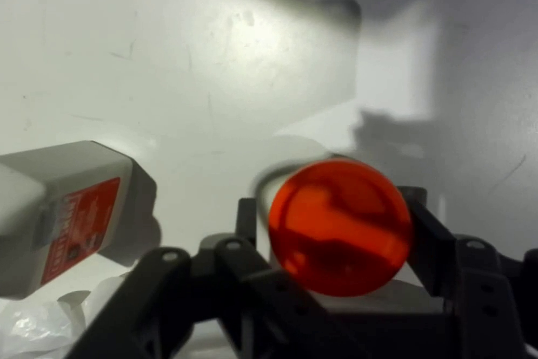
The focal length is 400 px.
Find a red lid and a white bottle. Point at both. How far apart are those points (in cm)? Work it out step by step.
Red lid: at (341, 229), depth ≈ 14.4 cm
White bottle: at (54, 207), depth ≈ 15.8 cm
Offset in the image plane ≈ 11.2 cm
Depth offset = 15.8 - 14.4 = 1.4 cm
Straight-line distance = √(offset in the image plane² + depth offset²) = √(11.2² + 1.4²) = 11.3 cm
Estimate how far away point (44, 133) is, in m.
0.226
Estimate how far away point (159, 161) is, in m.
0.213
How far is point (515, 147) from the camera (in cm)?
17.3
